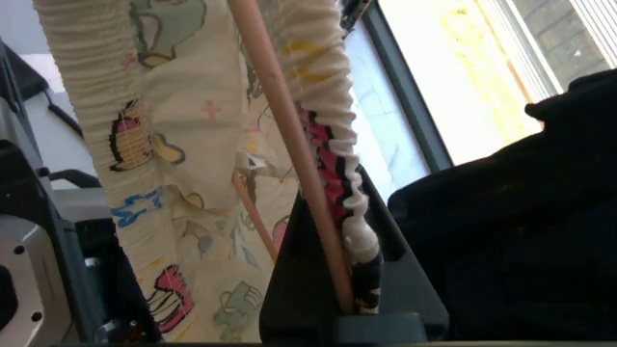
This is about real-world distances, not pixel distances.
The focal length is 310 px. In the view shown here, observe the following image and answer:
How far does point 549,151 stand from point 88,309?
59.5 centimetres

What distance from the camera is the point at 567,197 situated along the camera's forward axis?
39.4cm

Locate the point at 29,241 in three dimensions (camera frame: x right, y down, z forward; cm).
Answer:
(-25.3, 6.4, 28.1)

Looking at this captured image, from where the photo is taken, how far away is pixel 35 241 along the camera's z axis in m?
0.286

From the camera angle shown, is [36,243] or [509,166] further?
[509,166]

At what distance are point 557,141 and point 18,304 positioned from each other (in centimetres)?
62.6

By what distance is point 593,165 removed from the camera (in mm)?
378

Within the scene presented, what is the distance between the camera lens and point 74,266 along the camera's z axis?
32.6 centimetres

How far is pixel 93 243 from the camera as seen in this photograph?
704 millimetres

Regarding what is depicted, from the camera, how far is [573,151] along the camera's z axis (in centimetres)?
39.8

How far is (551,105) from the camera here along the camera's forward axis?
43.0cm

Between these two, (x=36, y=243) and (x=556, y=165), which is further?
(x=556, y=165)

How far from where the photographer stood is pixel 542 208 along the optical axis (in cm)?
41.4

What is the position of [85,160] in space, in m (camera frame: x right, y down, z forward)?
(-0.657, -0.034, 0.921)

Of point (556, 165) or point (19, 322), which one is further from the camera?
point (556, 165)

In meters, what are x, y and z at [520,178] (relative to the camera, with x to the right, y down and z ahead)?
(0.312, 0.010, 0.448)

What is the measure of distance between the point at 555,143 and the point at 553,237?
0.128 metres

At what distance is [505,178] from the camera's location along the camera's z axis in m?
0.470

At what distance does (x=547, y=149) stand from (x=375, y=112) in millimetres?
772

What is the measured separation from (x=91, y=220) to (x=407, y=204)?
2.323ft

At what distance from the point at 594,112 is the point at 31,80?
1302 millimetres
